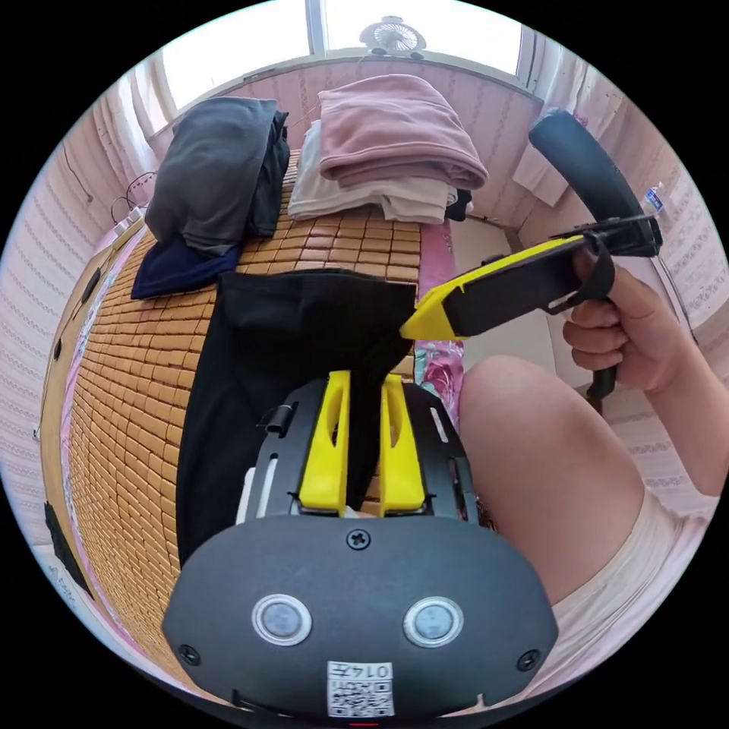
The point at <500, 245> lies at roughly 101.2 cm from the camera.
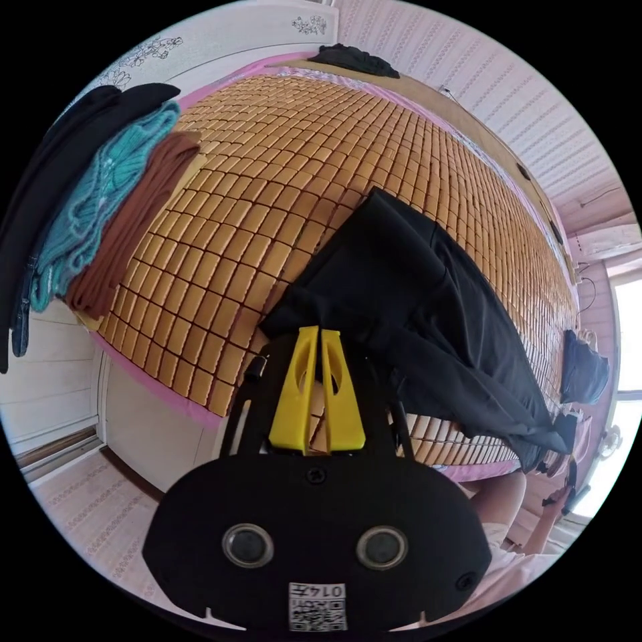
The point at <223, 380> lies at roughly 17.3 cm from the camera.
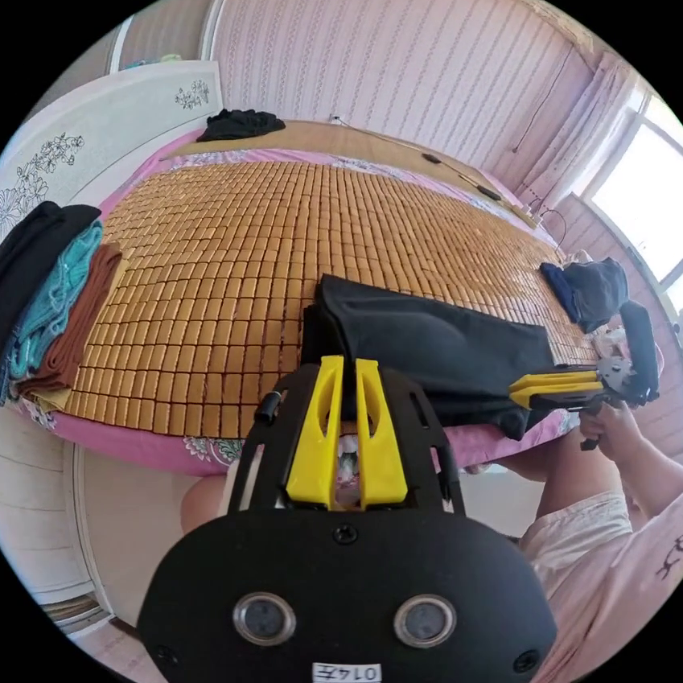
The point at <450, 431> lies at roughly 27.6 cm from the camera.
